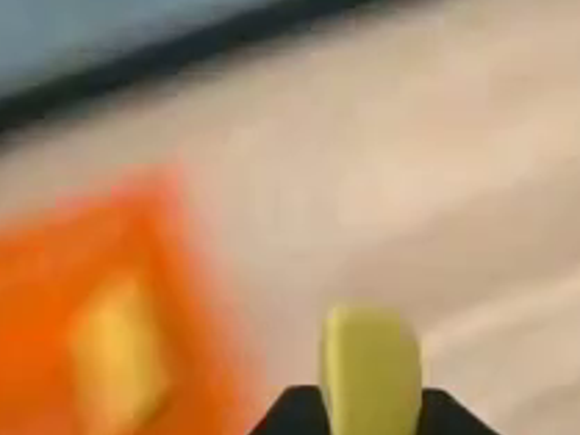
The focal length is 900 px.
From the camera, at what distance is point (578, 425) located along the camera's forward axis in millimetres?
348

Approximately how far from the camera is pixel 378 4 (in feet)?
1.38

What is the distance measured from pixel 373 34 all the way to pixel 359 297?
12.7 cm

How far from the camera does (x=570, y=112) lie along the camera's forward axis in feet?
1.32

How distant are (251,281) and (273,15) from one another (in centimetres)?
12.4

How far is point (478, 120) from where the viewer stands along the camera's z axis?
401mm

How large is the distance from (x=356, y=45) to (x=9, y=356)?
0.671 ft

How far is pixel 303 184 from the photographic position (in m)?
0.39

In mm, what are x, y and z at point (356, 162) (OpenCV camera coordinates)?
(29, -24, 394)

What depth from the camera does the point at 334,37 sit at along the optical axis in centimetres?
41.8

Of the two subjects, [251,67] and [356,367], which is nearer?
[356,367]

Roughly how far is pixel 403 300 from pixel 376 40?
0.410 feet

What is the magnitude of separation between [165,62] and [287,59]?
0.06 metres

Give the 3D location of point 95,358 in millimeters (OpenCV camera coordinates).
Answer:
(-76, 56, 349)

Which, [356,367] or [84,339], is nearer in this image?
[356,367]

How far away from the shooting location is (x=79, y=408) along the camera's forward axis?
1.144 ft

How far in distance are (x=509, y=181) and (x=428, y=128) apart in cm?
4.2

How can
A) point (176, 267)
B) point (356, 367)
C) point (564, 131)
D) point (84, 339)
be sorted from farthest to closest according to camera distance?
point (564, 131) > point (84, 339) > point (176, 267) > point (356, 367)

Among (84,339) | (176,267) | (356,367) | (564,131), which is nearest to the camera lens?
(356,367)

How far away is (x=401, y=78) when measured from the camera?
0.41m

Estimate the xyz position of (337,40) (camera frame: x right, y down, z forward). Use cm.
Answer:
(2.1, -8.1, 41.7)

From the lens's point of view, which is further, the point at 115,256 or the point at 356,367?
the point at 115,256

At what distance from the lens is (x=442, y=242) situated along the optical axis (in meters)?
0.38
